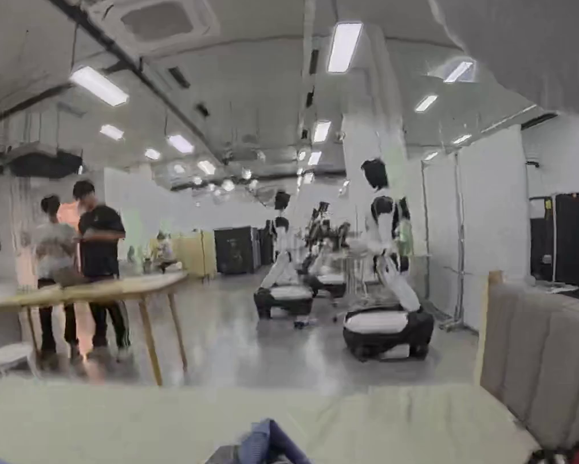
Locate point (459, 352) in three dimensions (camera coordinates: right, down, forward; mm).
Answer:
(1453, 914, 2369)

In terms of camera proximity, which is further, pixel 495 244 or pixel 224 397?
pixel 495 244

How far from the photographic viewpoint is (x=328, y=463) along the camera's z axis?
0.57 m

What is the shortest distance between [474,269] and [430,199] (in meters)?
1.17

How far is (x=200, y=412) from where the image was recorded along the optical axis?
0.82 meters

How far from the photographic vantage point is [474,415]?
27.87 inches

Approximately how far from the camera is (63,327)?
8.853 feet

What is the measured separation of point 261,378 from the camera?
2142mm

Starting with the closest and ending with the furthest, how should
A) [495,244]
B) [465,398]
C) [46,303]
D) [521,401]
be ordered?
[521,401]
[465,398]
[46,303]
[495,244]

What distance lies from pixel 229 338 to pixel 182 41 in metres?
3.27

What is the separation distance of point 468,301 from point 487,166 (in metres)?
1.25

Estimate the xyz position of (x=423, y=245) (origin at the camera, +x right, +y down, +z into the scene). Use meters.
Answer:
(1.664, 0.102, 3.876)

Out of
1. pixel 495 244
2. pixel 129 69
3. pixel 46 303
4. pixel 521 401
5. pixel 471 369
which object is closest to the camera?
pixel 521 401

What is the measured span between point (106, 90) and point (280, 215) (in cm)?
315.0

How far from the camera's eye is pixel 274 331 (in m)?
3.33

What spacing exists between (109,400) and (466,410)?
3.709ft

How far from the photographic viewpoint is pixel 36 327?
2528mm

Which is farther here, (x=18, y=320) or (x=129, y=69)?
(x=129, y=69)

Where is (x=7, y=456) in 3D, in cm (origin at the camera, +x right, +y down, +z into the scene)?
(-72.3, 52.6, 46.4)

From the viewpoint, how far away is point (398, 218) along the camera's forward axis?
7.932 feet

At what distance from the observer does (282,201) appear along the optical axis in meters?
4.07

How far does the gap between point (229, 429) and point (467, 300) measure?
2.80 m

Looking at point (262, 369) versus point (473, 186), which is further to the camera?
point (473, 186)
